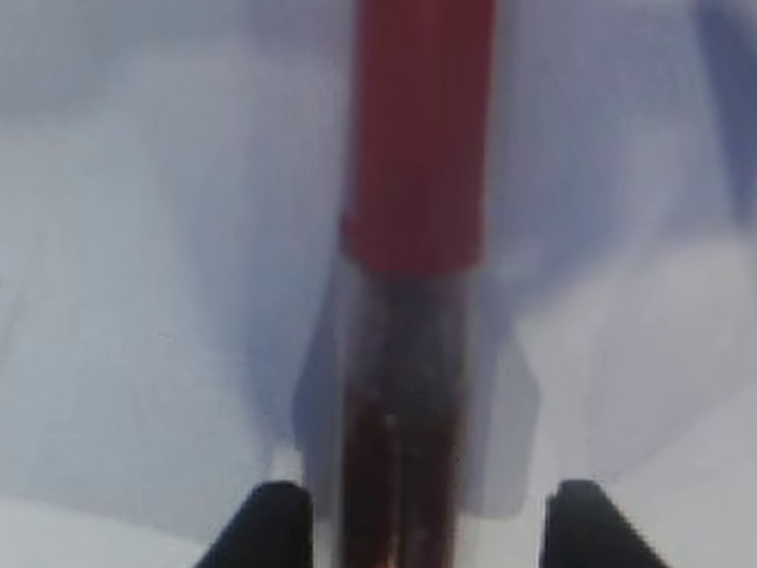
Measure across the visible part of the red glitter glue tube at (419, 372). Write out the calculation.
True size ≈ 1.3 cm
Edges: (343, 368), (467, 375)
Size in pixels = √((467 − 343)² + (375 − 368)²) = 124 px
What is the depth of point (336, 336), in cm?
11.9
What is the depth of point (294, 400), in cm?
12.3
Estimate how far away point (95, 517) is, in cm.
12.7
